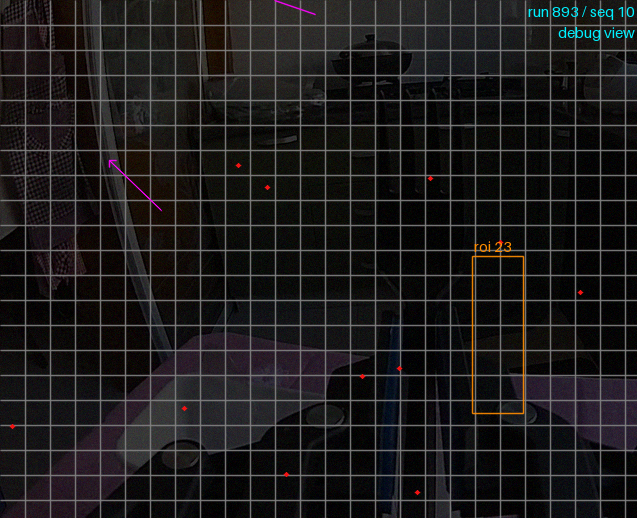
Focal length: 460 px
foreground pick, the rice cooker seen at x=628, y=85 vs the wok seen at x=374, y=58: the rice cooker
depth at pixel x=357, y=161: 1.62 metres
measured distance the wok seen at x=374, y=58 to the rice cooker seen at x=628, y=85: 0.92 metres
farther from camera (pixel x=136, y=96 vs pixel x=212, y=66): pixel x=212, y=66
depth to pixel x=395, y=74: 1.68 metres
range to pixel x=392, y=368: 0.10 metres
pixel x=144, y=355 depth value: 1.40 metres
